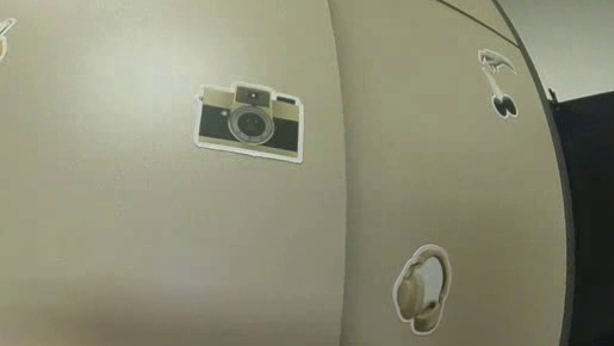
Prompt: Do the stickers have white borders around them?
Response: Yes, the stickers have white borders.

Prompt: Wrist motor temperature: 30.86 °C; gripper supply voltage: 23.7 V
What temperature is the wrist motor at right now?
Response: The wrist motor is at 30.86 °C.

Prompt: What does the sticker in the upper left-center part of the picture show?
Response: It shows a camera with a round lens, in black and beige.

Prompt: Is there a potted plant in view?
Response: No, there is no potted plant in view.

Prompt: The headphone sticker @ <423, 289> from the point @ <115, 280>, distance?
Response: My estimate is 14.3 centimeters.

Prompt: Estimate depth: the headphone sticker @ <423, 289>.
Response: Depth: 17.7 centimeters.

